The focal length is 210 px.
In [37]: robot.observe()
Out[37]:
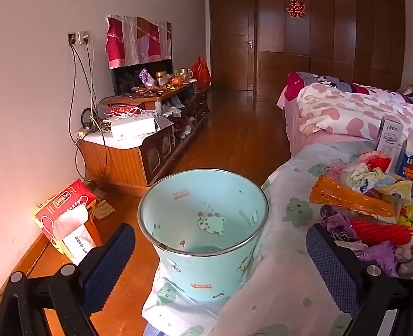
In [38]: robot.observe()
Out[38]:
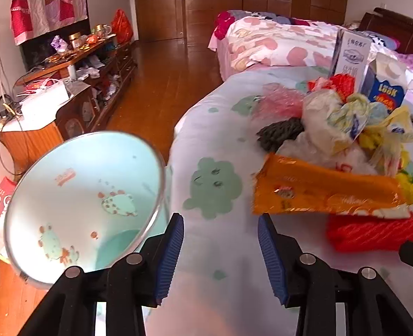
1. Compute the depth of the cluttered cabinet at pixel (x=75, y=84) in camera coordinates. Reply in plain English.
Relative to the camera, the cluttered cabinet at pixel (x=75, y=84) sits at a depth of 36.6 in.
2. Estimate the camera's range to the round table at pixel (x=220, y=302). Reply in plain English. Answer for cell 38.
Measured from the camera, the round table at pixel (x=220, y=302) is 4.6 in away.
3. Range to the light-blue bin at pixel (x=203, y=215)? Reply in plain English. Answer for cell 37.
The light-blue bin at pixel (x=203, y=215) lies at roughly 20.0 in from the camera.
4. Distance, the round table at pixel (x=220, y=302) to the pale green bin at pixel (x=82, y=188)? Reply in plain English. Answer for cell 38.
The 3D distance between the round table at pixel (x=220, y=302) and the pale green bin at pixel (x=82, y=188) comes to 11.7 in.
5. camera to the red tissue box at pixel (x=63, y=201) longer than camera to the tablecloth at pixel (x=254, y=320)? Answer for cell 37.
Yep
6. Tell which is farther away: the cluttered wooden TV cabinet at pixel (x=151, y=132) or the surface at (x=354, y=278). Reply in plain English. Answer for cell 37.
When the cluttered wooden TV cabinet at pixel (x=151, y=132) and the surface at (x=354, y=278) are compared by camera distance, the farther is the cluttered wooden TV cabinet at pixel (x=151, y=132).
